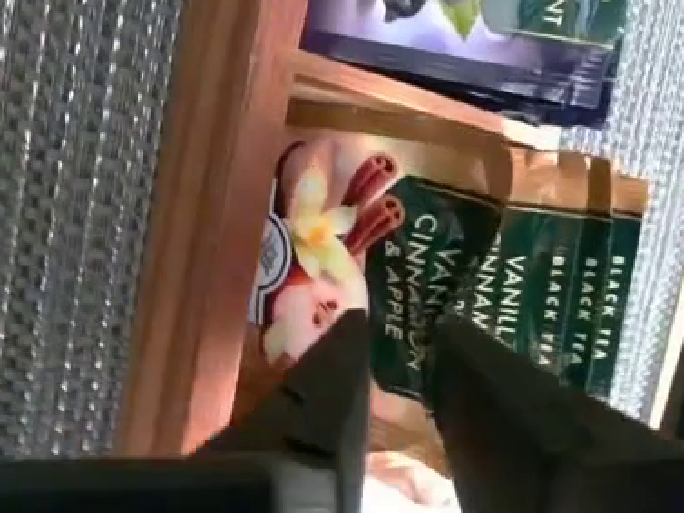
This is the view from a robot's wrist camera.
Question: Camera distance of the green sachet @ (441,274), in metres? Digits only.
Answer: 0.126

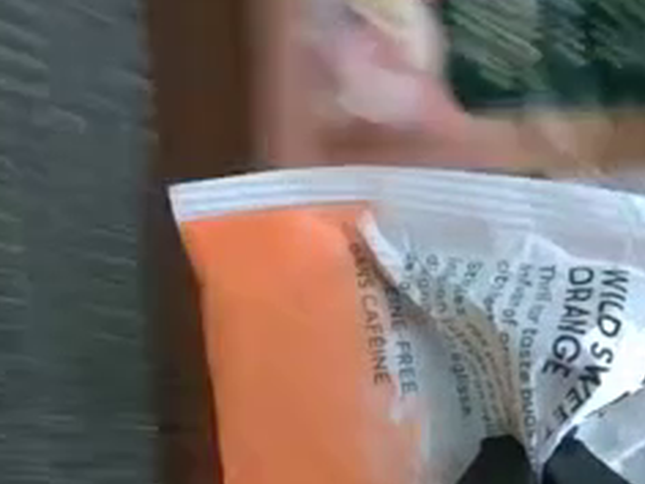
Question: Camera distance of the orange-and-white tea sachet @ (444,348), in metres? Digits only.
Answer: 0.104

